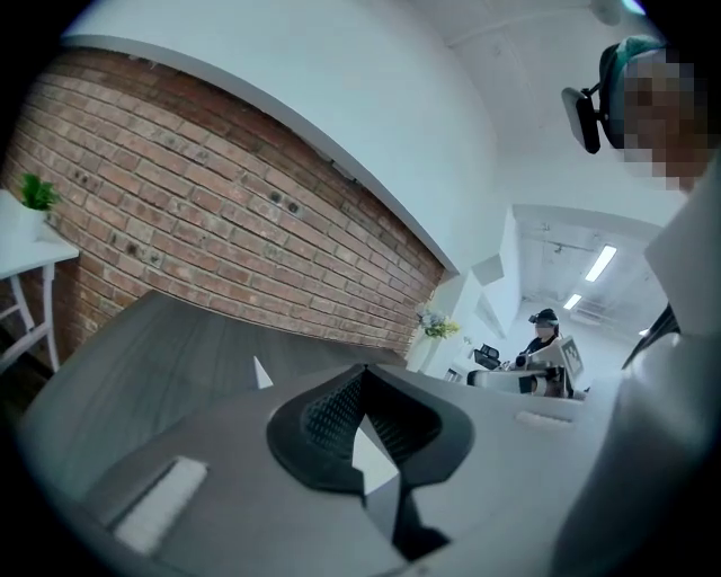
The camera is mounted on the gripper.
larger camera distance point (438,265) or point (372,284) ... point (438,265)
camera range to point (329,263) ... 0.68 meters
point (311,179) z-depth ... 0.55 meters
